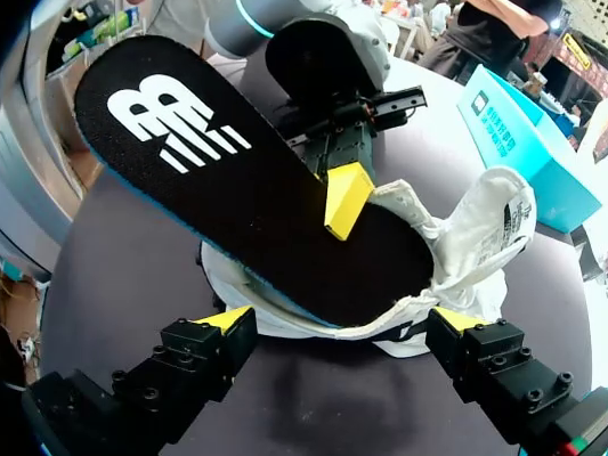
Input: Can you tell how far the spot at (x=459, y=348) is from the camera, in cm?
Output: The camera is 7.2 cm from the spot at (x=459, y=348).
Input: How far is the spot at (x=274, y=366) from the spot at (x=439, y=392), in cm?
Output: ~16.7 cm
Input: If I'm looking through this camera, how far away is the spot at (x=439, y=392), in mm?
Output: Its depth is about 172 mm.
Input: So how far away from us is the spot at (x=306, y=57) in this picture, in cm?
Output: Estimated at 13.9 cm.
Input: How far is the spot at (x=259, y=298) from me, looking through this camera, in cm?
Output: Roughly 13.2 cm.
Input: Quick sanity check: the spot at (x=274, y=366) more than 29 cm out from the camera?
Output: No.
